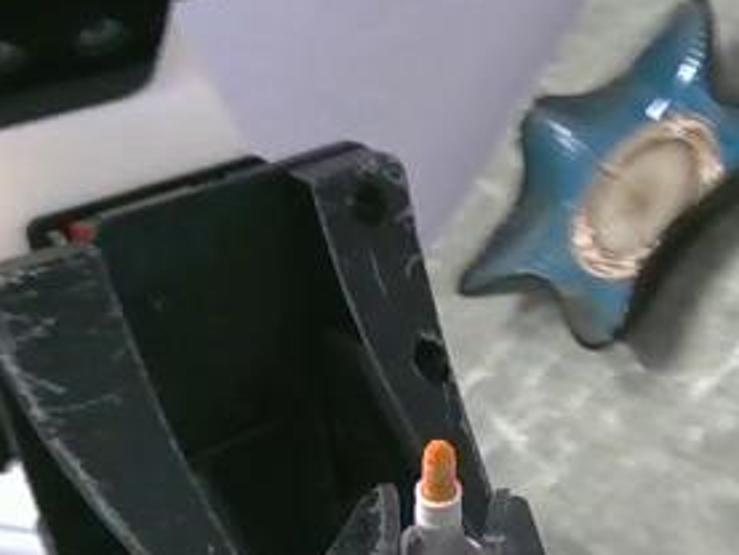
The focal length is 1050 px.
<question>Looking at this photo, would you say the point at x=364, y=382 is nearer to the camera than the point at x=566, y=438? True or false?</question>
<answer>true</answer>
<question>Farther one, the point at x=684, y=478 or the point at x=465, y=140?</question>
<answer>the point at x=465, y=140</answer>
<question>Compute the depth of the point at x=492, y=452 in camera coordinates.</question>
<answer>594 mm</answer>
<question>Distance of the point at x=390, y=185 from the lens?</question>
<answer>209 mm</answer>
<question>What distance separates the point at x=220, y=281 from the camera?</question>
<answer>202 mm</answer>
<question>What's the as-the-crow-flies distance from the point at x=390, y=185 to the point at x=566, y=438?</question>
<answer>369 mm</answer>
